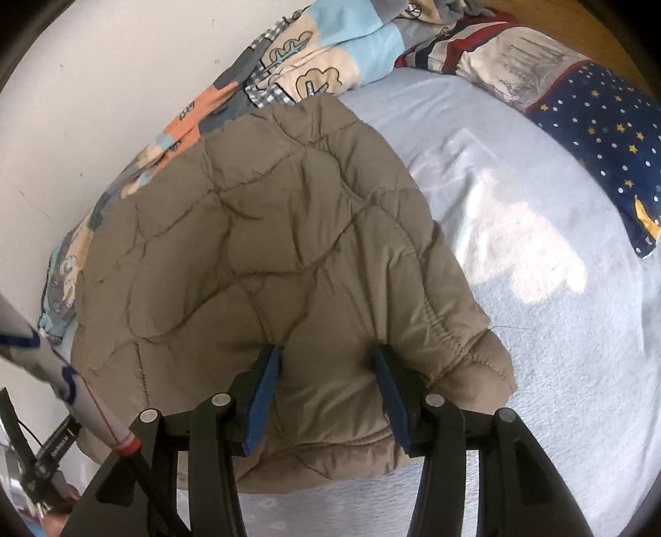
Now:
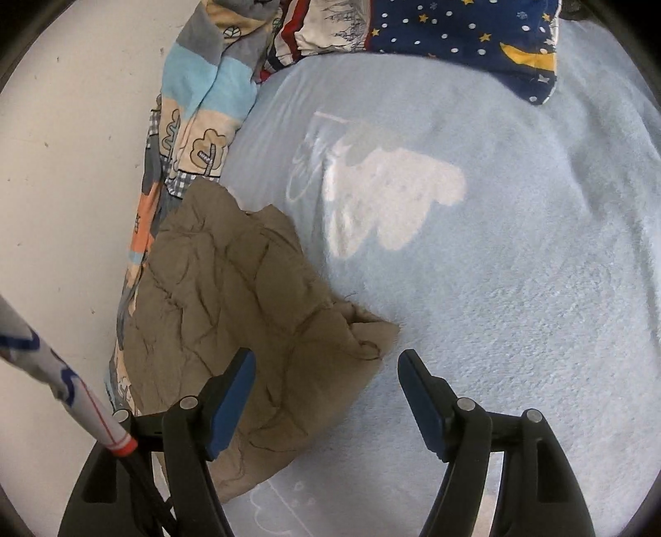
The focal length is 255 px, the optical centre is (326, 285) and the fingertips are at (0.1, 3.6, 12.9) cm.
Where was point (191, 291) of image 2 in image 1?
[272, 205]
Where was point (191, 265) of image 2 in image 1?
[283, 176]
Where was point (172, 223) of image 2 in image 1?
[275, 116]
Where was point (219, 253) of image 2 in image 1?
[350, 188]
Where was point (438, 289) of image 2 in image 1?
[548, 355]
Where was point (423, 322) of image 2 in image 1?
[526, 379]
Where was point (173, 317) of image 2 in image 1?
[218, 221]
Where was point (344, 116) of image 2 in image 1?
[495, 153]
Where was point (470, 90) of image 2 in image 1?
[602, 211]
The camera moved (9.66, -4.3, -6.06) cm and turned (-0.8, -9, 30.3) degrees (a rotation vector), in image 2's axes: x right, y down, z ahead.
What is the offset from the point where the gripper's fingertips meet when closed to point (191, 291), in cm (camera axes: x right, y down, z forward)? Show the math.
In image 1: (272, 205)
Lens distortion: too large to triangulate
Depth: about 23.3 cm
Right of the camera: about -13.8 cm
Down from the camera: about 0.7 cm
Offset = (right, down, depth) - fingertips = (-13.8, 0.7, 23.3) - (0.1, 3.6, 12.9) = (-13.9, -2.9, 10.4) cm
Is that point where the fingertips would close? no
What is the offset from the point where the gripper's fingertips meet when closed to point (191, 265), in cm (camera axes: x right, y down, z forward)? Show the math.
In image 1: (283, 176)
Lens distortion: too large to triangulate
Depth: about 24.0 cm
Right of the camera: about -14.2 cm
Down from the camera: about -2.0 cm
Offset = (right, down, depth) - fingertips = (-14.2, -2.0, 24.0) - (0.1, 3.6, 12.9) = (-14.3, -5.6, 11.1) cm
Is that point where the fingertips would close? no
